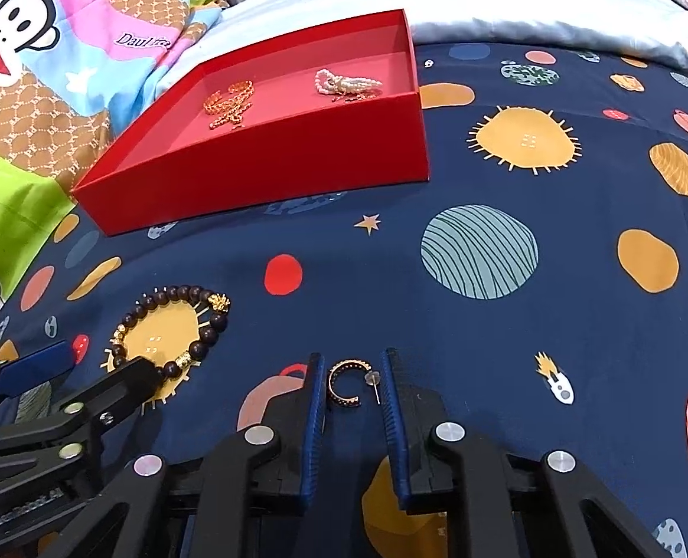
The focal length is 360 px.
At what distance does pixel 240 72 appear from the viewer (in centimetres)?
35.2

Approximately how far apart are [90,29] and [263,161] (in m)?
0.587

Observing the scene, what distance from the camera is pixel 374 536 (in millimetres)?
92

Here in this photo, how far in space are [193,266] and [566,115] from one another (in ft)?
0.824

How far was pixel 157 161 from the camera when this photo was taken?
7.08 inches

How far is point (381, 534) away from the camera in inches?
3.61

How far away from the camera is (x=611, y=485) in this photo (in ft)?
0.254

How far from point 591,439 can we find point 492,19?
0.374 m

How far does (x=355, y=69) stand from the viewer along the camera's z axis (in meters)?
0.311

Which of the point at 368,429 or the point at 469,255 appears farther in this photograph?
the point at 469,255

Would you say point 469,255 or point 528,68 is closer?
point 469,255

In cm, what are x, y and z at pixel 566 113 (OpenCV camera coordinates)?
(14.9, -11.2, 19.5)

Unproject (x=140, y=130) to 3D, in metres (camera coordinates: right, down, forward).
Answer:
(-0.182, -0.132, 0.272)

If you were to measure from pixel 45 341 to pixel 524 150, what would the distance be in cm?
32.5

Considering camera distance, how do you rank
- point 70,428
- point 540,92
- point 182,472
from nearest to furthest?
point 182,472 → point 70,428 → point 540,92

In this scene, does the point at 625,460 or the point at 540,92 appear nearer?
the point at 625,460

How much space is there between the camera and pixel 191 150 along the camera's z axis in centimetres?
17.3

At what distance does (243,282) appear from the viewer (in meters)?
0.171

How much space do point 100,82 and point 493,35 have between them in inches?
20.21

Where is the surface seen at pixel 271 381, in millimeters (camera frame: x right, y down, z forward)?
(-28, 40, 135)

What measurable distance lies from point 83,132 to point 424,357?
489 millimetres

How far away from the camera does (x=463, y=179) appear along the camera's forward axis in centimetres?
17.5

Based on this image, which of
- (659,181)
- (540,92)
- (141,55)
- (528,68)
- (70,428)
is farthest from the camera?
(141,55)
